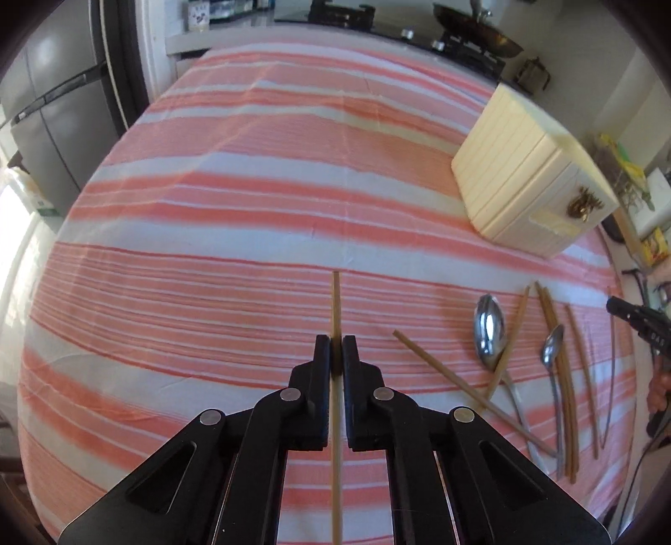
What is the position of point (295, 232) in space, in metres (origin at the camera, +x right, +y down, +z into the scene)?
(-0.027, -0.033, 0.185)

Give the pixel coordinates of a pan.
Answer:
(474, 29)

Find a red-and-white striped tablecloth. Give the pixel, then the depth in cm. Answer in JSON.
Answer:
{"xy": [235, 234], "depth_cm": 17.6}

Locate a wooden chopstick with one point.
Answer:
(336, 302)

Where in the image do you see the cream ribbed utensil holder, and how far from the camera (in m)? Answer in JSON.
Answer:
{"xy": [528, 184], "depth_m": 0.157}

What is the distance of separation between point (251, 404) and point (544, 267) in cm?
32.4

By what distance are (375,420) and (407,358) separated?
10.1 centimetres

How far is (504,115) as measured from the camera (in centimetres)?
16.5

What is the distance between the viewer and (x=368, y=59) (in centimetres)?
37.2

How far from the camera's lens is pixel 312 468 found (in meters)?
0.121

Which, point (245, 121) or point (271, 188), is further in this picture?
point (245, 121)

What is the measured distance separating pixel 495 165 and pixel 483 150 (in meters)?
0.028

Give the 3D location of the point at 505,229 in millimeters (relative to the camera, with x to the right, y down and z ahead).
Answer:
(164, -46, 205)

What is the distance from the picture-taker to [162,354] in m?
0.132

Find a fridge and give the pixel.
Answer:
(45,92)

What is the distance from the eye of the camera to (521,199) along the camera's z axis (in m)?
0.171

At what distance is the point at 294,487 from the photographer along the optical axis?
113 mm

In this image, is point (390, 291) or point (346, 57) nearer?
point (390, 291)

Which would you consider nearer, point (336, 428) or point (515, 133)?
point (336, 428)

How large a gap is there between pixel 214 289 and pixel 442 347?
161 millimetres

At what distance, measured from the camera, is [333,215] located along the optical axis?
0.649 feet

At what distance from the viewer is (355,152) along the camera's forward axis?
23.7 centimetres
